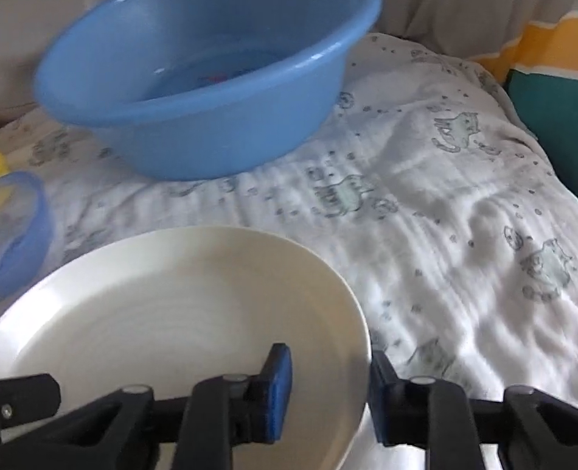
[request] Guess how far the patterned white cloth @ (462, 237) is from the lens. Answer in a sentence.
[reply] The distance between the lens and the patterned white cloth @ (462, 237) is 240 mm.
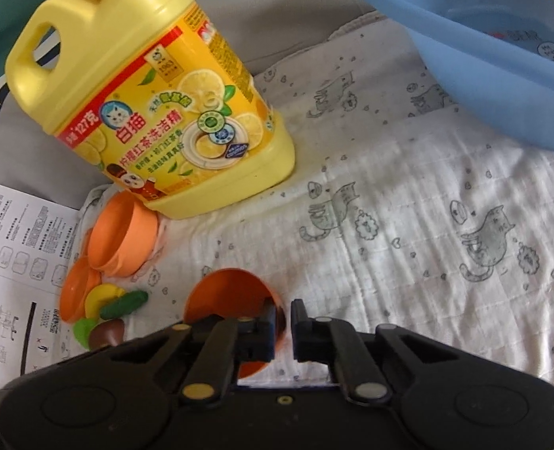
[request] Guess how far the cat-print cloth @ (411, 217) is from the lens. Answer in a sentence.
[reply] The distance between the lens and the cat-print cloth @ (411, 217) is 168 mm.
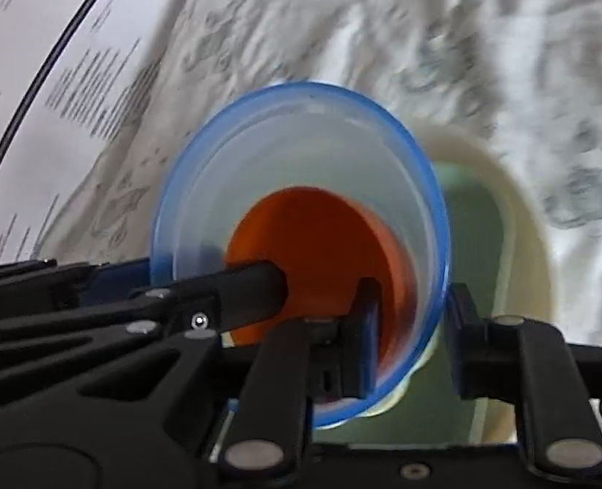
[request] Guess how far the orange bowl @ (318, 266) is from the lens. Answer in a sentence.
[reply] The distance between the lens and the orange bowl @ (318, 266) is 157 mm.
